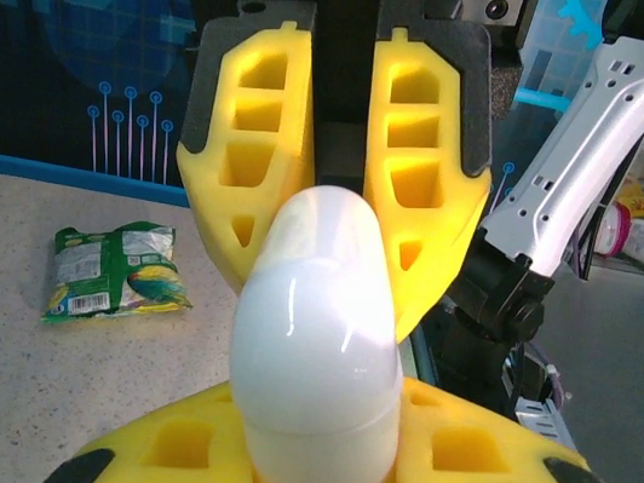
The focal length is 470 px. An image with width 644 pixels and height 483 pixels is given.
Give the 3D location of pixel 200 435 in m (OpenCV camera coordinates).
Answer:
(-0.018, 0.028, 0.069)

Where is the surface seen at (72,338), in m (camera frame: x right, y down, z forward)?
(-0.229, 0.089, 0.431)

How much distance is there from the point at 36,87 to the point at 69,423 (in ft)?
1.726

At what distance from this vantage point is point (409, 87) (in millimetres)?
106

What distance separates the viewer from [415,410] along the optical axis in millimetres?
72

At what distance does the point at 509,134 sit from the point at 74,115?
643 millimetres

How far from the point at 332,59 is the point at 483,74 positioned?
49 millimetres

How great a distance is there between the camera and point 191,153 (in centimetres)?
10.0

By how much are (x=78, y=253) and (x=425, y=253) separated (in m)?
0.491

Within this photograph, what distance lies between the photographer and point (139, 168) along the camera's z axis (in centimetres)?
73.0

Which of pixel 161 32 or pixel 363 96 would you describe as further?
pixel 161 32

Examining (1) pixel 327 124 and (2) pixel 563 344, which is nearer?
(1) pixel 327 124

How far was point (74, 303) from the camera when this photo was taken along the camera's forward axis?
44.3cm

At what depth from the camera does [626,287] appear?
28.50 inches

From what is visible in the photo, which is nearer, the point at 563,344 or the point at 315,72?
the point at 315,72

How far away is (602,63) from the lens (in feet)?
1.226

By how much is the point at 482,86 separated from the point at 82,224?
1.949 ft

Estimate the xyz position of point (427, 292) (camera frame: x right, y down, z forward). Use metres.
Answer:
(0.021, 0.010, 0.093)

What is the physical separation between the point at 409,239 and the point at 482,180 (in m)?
0.019

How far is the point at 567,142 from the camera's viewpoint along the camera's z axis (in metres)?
0.383

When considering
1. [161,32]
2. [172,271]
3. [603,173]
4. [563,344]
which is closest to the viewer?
[603,173]

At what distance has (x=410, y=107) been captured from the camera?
100mm

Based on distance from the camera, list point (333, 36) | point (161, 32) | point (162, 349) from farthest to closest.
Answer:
point (161, 32), point (162, 349), point (333, 36)
